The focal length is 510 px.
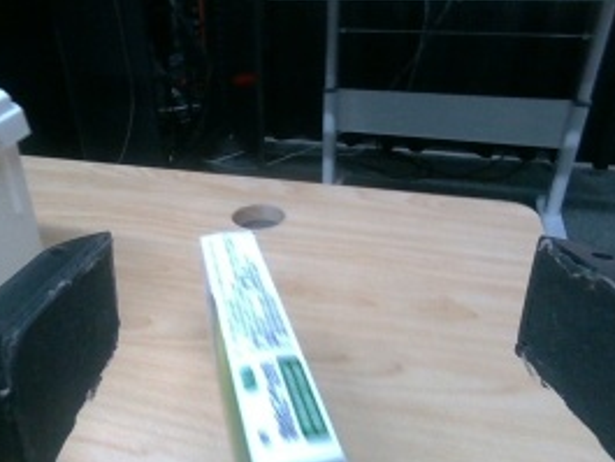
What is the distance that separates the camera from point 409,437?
26.2 cm

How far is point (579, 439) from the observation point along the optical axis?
0.264 meters

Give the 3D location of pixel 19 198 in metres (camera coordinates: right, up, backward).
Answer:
(-0.196, 0.022, -0.328)

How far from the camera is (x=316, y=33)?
1.774 m

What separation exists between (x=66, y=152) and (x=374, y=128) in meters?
1.034

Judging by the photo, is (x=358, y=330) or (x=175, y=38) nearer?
(x=358, y=330)

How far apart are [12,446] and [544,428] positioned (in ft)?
0.898

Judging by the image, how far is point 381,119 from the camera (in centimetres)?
165.6

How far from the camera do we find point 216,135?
209.3 centimetres

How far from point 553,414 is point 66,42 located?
63.91 inches

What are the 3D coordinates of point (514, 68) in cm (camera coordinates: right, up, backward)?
(67.9, 53.7, -172.9)

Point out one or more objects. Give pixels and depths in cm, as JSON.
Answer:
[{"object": "carton", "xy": [270, 379], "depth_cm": 17.1}]

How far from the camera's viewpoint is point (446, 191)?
71.44 inches

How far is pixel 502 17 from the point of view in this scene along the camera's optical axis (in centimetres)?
166.2

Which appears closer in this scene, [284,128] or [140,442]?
[140,442]

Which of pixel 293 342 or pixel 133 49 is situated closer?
pixel 293 342

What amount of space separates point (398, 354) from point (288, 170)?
163.6cm

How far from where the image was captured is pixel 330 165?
1753 millimetres
